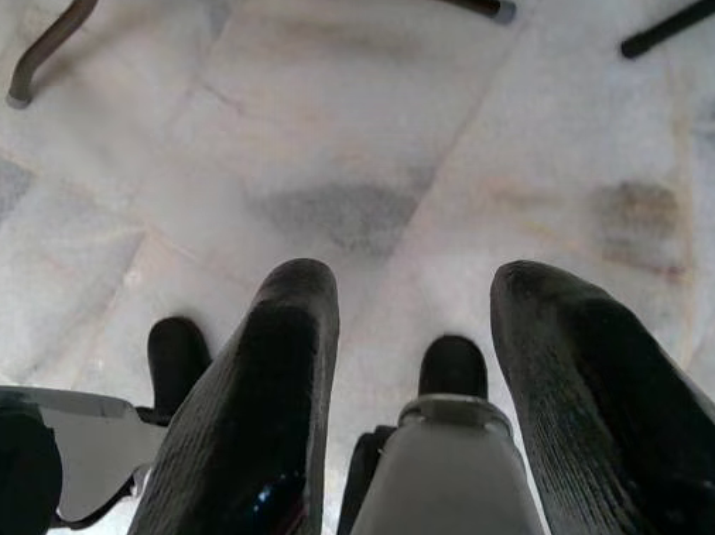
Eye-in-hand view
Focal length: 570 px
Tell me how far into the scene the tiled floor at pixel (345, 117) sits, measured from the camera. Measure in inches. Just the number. 26.5
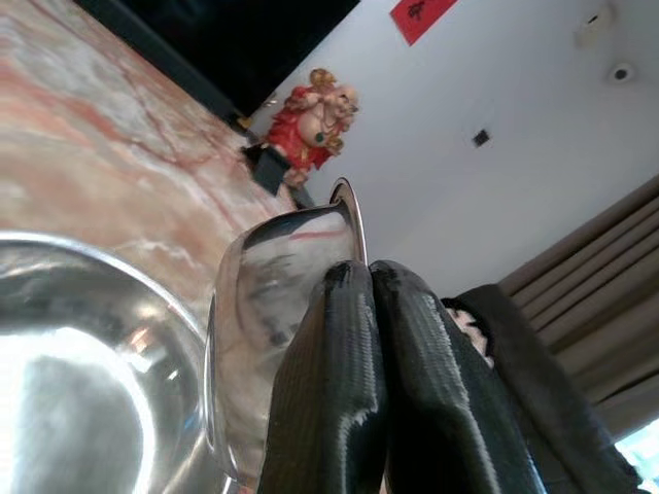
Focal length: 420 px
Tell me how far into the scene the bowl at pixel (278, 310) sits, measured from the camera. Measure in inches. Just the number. 4.8
